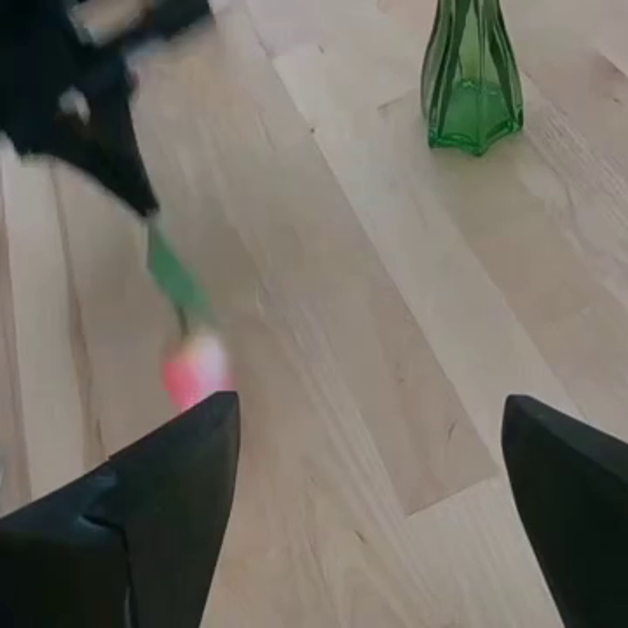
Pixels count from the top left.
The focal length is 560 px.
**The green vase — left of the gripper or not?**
no

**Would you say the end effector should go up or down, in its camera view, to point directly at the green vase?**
up

